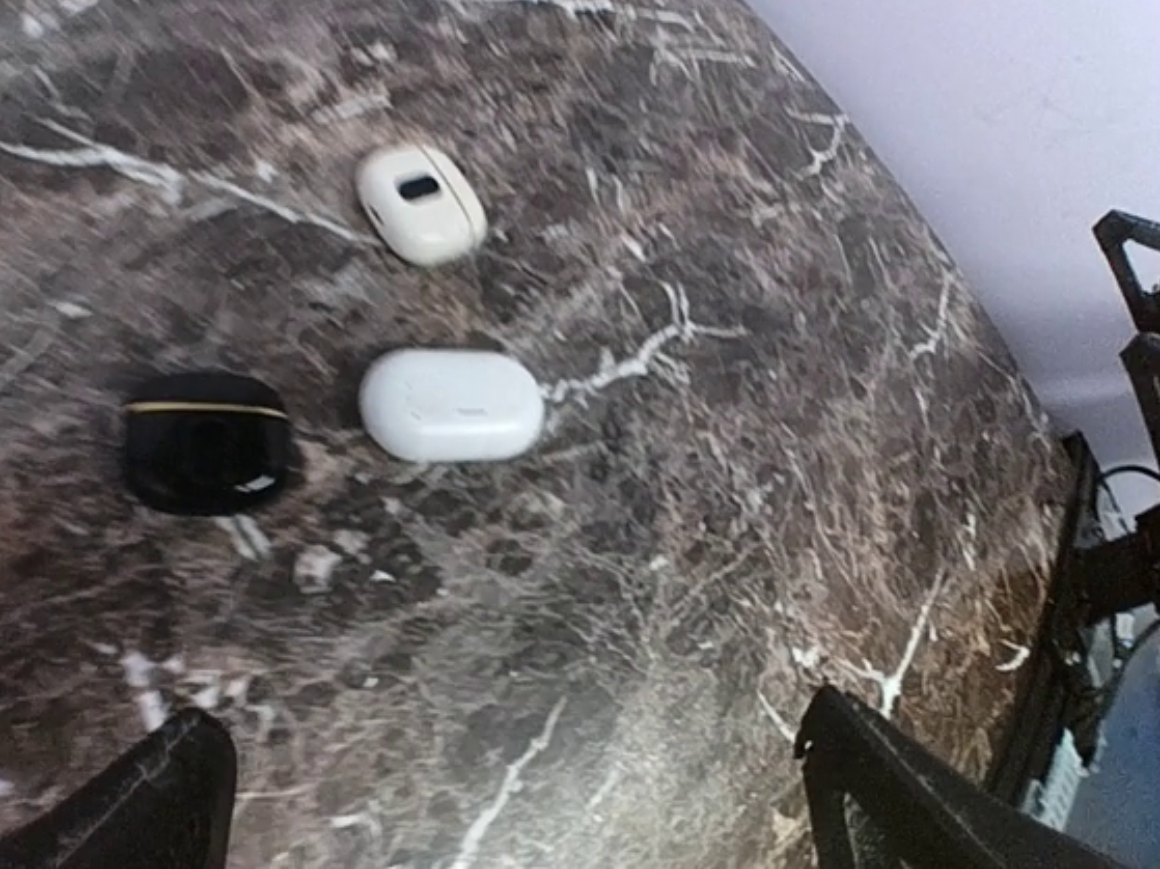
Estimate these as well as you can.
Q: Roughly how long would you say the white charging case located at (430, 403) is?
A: 2.6 inches.
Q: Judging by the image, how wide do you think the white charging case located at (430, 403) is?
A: 1.5 inches.
